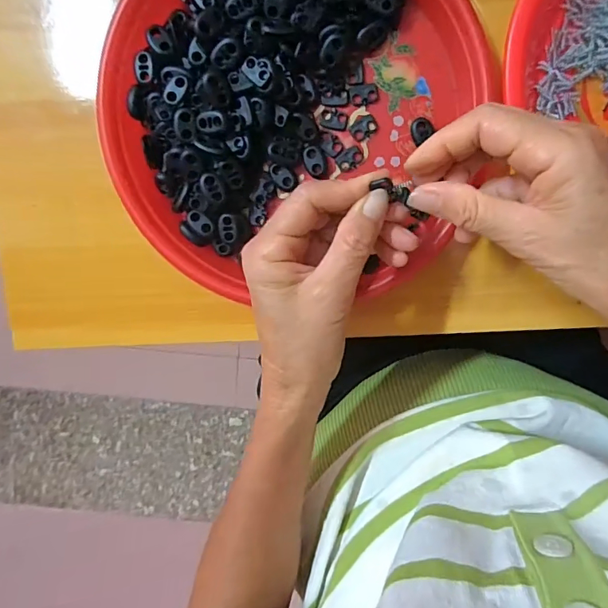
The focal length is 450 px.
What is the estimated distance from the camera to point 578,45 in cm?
25.2

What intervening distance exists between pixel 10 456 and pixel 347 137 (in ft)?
3.404

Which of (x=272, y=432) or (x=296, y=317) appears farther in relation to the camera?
(x=272, y=432)

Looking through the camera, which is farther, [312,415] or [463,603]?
[312,415]

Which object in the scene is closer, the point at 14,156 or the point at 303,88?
the point at 303,88

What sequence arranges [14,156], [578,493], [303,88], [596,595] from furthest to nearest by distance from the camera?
1. [14,156]
2. [303,88]
3. [578,493]
4. [596,595]

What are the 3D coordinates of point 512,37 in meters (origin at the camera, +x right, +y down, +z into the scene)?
(0.127, -0.161, 0.246)

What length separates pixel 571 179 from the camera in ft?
0.571

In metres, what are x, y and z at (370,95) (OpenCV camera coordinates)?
(0.044, -0.138, 0.282)

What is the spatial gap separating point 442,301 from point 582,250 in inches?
5.11

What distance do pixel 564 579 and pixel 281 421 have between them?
153mm

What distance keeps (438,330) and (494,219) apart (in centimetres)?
12.8

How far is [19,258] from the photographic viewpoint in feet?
1.200

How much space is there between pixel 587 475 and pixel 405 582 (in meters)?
0.124

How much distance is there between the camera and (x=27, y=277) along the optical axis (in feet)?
1.226

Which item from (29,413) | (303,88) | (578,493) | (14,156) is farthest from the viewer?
(29,413)

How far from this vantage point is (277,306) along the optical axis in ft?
0.762

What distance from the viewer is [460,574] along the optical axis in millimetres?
213

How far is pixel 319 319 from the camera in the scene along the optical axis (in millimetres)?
228

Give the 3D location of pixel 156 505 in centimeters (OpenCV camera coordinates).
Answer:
(-28.5, 39.9, 98.3)

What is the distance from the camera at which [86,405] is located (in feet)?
3.198

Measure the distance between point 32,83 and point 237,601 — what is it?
408mm

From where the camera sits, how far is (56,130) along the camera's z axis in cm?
39.0
